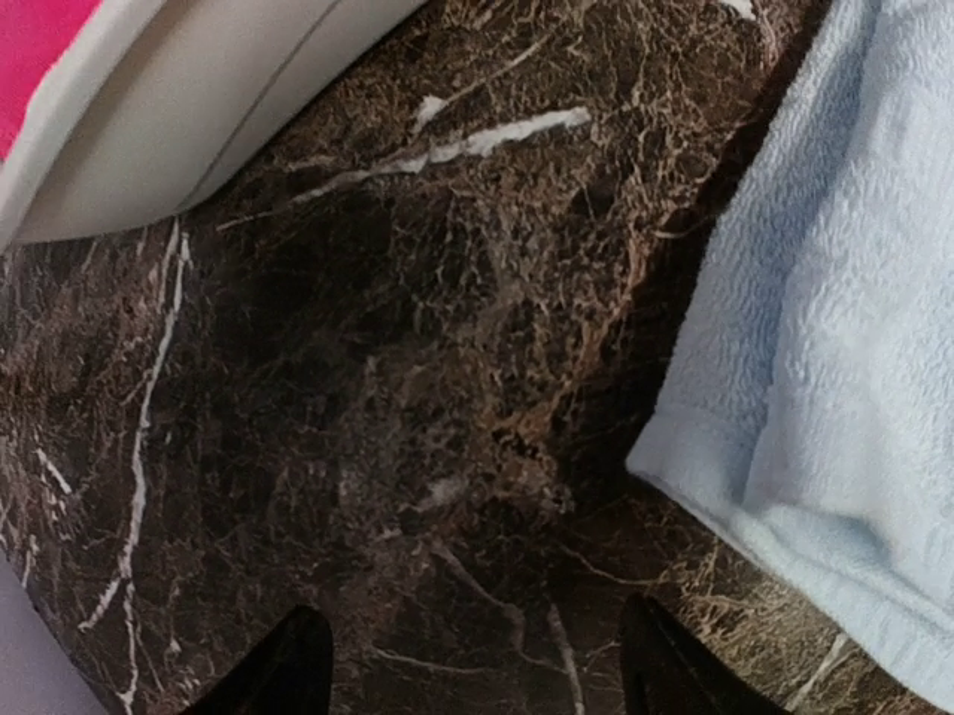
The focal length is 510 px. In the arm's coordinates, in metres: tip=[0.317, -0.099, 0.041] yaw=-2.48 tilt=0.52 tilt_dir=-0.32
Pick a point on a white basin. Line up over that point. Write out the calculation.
White basin: pixel (170, 90)
Going straight down, the gripper lands at: (511, 574)
Gap right in the picture ≈ -0.054 m
Gap up in the picture ≈ 0.110 m
Picture right, in the arm's axes = (cos(yaw), sin(yaw)) = (cos(-2.48), sin(-2.48)) = (-0.789, -0.614)
Picture up, in the arm's axes = (-sin(yaw), cos(yaw)) = (0.614, -0.789)
Move = gap right × picture right + gap up × picture up = -0.054 × (-0.789, -0.614) + 0.110 × (0.614, -0.789) = (0.110, -0.054) m
Goal = tip + move = (0.317, -0.099) + (0.110, -0.054) = (0.427, -0.153) m
Distance to move = √(0.110² + (-0.054)²) = 0.123 m
Lined up already (within 0.02 m)? 0.123 ≥ 0.02, so no
